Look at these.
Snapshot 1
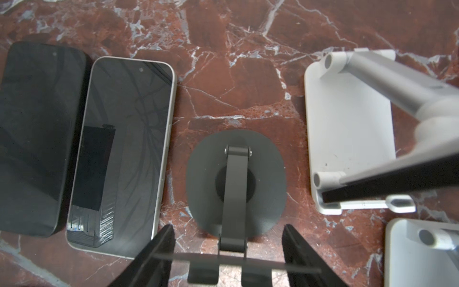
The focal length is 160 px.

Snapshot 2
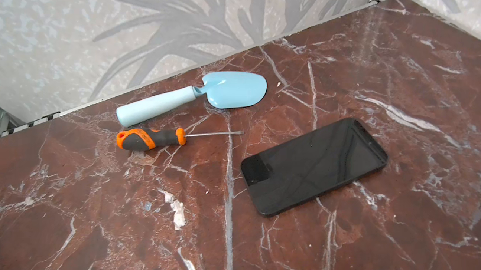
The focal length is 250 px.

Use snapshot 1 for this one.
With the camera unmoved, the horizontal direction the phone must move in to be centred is right.
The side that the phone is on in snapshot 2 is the right.
